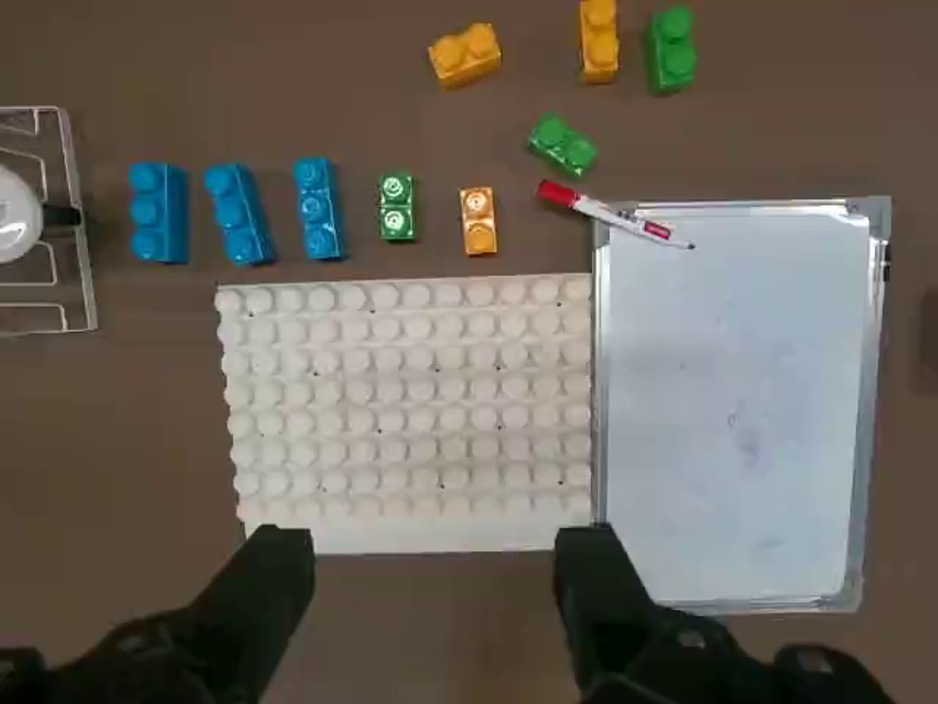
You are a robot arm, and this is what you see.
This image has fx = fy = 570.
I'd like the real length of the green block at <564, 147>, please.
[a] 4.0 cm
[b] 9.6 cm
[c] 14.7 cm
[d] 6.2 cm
[d]
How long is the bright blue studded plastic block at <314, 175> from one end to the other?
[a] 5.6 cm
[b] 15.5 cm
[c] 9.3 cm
[c]
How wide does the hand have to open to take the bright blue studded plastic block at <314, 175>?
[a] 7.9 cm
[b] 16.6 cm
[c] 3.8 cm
[c]
